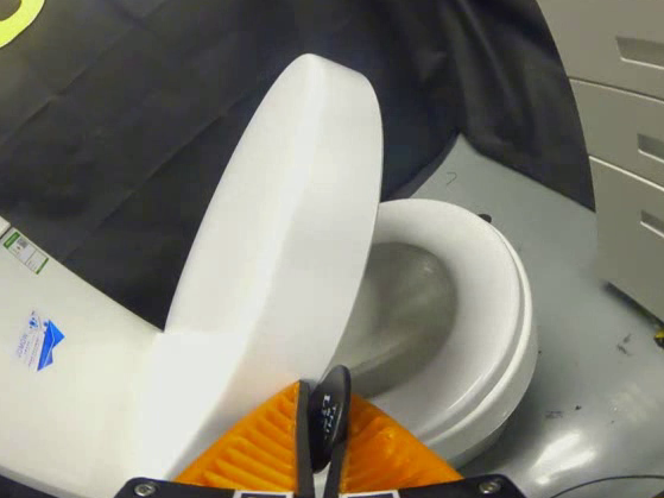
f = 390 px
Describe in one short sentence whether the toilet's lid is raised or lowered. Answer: The toilet's lid is raised.
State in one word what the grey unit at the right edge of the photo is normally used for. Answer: Storage
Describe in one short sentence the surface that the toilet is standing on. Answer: It is standing on a smooth, shiny grey floor with some dark marks.
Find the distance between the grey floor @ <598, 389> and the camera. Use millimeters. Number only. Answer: 459
